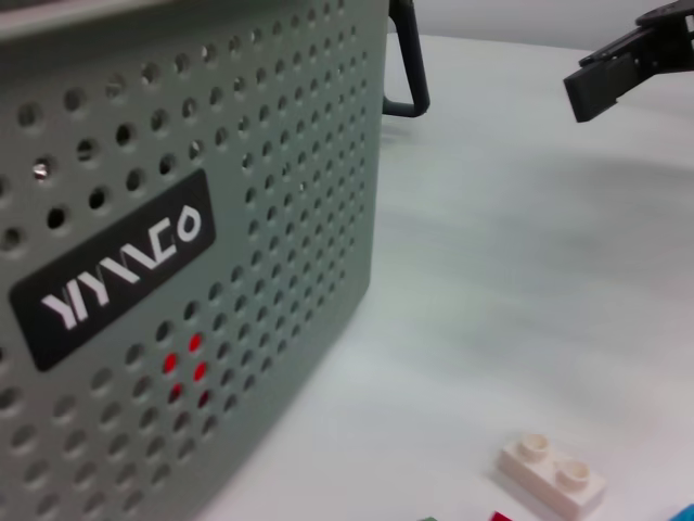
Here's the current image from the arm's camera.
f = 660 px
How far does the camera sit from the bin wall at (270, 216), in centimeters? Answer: About 20.1 centimeters.
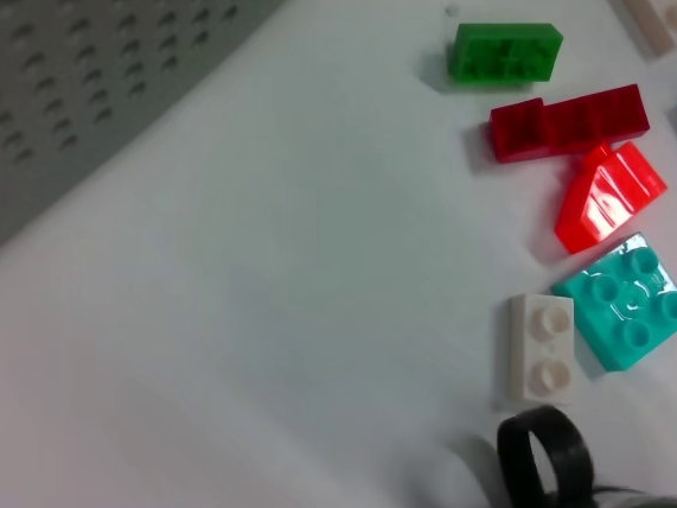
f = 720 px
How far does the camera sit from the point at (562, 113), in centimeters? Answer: About 22.9 centimeters.
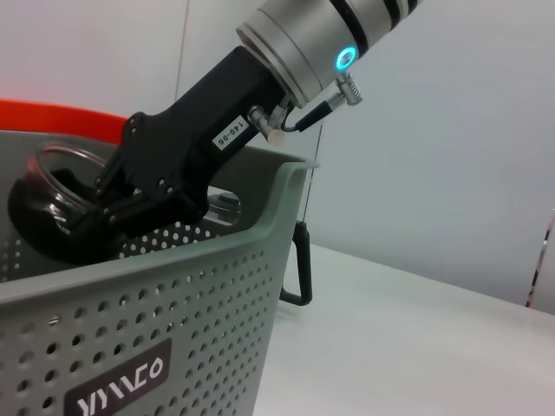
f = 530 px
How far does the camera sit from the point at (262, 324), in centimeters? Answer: About 33.5 centimeters.
